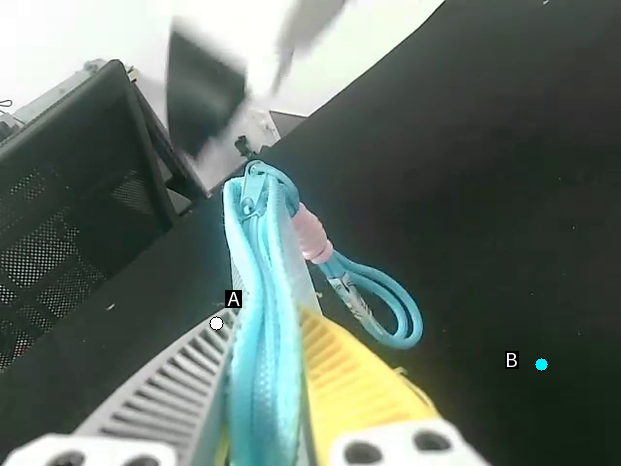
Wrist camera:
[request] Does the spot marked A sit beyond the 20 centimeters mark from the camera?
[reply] nope
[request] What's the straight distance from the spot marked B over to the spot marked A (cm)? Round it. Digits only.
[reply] 24
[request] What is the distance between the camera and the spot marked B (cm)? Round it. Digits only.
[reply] 27
